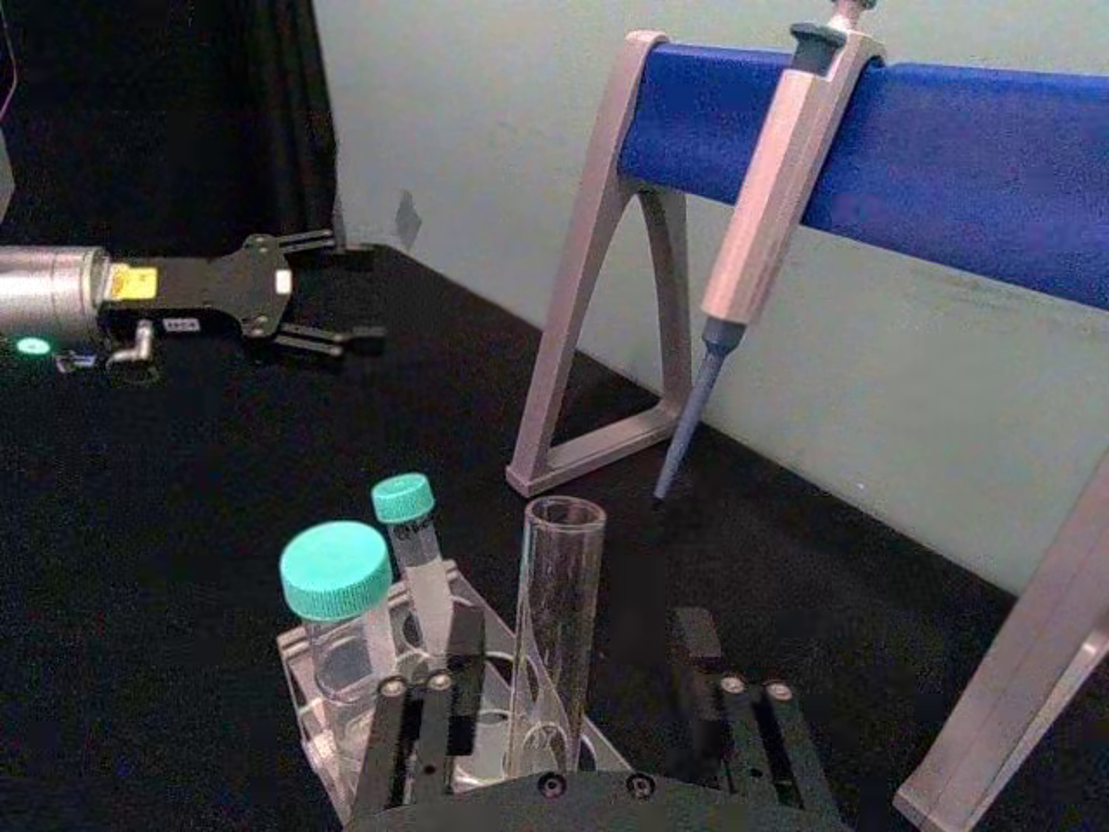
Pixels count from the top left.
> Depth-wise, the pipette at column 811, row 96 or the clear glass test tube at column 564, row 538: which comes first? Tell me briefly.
The clear glass test tube, by the look of it.
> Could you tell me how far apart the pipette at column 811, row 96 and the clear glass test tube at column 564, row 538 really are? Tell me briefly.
They're about 8.3 inches apart.
